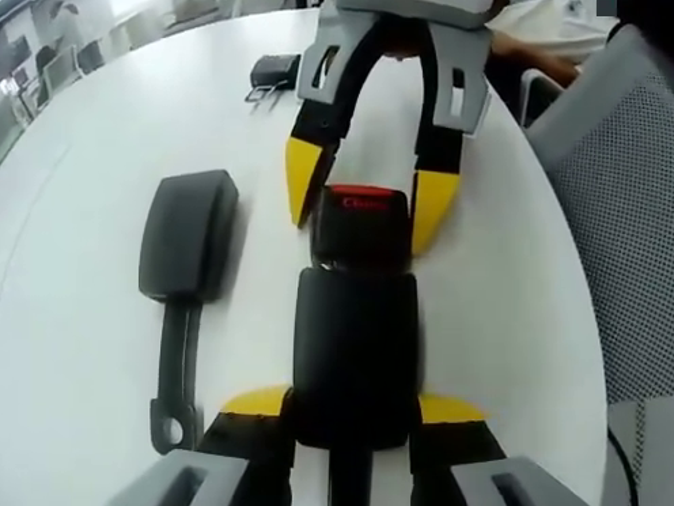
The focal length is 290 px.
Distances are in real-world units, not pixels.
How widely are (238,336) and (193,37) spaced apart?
61.9cm

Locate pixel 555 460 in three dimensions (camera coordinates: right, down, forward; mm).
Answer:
(119, 113, 93)

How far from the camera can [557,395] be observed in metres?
0.112

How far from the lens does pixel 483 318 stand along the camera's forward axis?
0.138 meters

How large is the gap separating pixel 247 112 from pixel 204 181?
120mm

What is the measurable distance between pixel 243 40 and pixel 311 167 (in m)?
0.398

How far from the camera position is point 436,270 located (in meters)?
0.153

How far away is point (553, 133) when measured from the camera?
0.203 meters

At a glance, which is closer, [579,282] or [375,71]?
[579,282]

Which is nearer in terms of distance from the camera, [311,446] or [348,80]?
[311,446]

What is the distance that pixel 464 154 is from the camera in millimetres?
202

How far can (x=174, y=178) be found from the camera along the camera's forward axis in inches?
6.11

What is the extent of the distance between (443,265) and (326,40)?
0.144 metres

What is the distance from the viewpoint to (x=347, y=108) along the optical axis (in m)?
0.146

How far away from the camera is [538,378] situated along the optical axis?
0.119 metres

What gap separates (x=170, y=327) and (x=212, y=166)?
12.4cm

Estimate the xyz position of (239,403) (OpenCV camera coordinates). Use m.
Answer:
(-0.035, 0.054, 0.090)

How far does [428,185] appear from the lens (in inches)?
5.32

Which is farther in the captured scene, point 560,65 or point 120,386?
point 560,65

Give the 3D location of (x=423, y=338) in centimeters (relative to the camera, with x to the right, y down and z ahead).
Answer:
(4.3, 4.2, 13.5)

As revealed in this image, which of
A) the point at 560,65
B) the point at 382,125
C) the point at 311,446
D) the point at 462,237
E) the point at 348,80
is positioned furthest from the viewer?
the point at 560,65

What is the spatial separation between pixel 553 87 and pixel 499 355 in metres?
0.871

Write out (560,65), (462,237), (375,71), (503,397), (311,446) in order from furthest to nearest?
(560,65)
(375,71)
(462,237)
(503,397)
(311,446)
